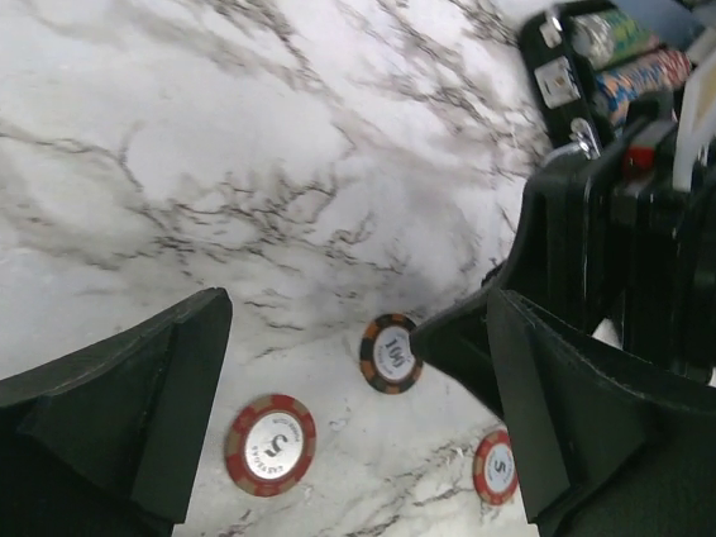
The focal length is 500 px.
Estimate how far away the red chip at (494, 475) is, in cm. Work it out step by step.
Real span ≈ 3.9 cm
Endpoints: (487, 436), (500, 504)
Apparent span = √((500 − 487)² + (504 − 436)²) = 69 px
Distance from the camera = focal length × real span / apparent span = 500 × 3.9 / 69 = 28.3 cm
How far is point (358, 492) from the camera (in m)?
0.228
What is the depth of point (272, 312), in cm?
21.5
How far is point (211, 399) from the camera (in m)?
0.133
